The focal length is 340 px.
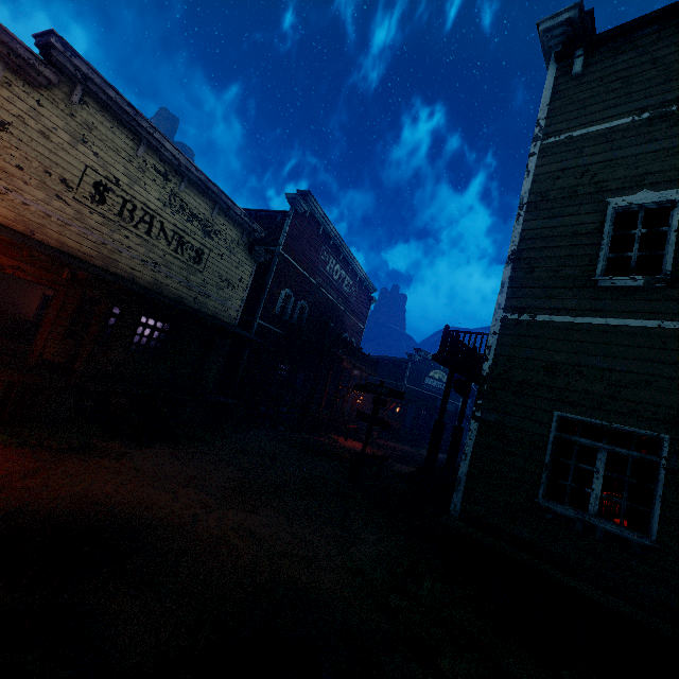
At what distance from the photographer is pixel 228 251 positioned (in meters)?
14.8

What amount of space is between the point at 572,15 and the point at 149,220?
12.5m

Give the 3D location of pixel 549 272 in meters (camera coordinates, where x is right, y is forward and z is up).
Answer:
(4.01, 6.50, 1.29)

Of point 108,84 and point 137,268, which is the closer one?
point 108,84

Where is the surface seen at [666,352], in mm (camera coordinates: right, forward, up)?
(4914, 5098, -199)

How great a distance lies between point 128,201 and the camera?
34.9 ft

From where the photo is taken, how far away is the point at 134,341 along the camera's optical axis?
39.0 ft

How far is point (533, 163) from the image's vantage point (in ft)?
24.1

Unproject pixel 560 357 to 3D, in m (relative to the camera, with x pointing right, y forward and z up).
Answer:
(3.89, 5.96, -0.31)

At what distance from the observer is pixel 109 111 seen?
31.7ft

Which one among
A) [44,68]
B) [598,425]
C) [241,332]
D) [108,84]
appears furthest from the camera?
[241,332]

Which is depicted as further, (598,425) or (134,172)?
(134,172)

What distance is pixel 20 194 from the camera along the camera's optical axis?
831 centimetres

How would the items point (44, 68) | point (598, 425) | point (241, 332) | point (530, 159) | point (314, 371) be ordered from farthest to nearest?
point (314, 371) → point (241, 332) → point (44, 68) → point (530, 159) → point (598, 425)

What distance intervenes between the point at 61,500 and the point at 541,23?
13.4 m

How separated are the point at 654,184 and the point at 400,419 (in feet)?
96.5

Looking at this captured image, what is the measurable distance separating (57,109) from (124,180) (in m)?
2.10

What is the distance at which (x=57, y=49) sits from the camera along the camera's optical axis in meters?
8.23

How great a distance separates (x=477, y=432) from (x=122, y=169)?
39.9 ft

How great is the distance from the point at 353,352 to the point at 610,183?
17235 millimetres

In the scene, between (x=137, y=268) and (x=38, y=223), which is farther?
(x=137, y=268)

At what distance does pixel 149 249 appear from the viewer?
11.5 meters

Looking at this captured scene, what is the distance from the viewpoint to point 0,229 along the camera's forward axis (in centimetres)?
704
